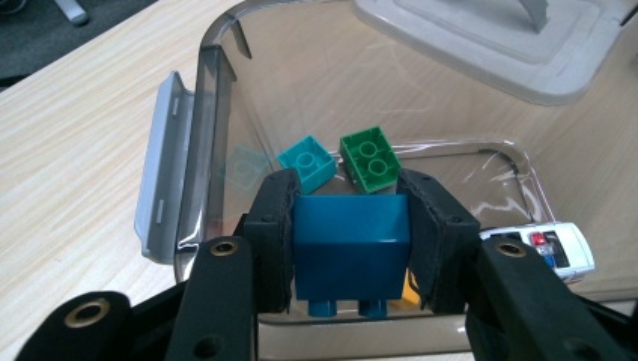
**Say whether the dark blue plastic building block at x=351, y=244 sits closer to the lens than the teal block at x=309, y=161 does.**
yes

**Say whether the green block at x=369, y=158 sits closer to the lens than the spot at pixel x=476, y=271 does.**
no

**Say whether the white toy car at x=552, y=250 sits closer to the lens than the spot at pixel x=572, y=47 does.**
yes

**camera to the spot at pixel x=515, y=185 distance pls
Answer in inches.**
roughly 9.9 inches

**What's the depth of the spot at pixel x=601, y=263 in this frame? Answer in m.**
roughly 0.223 metres

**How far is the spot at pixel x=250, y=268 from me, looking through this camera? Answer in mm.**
roughly 66 millimetres

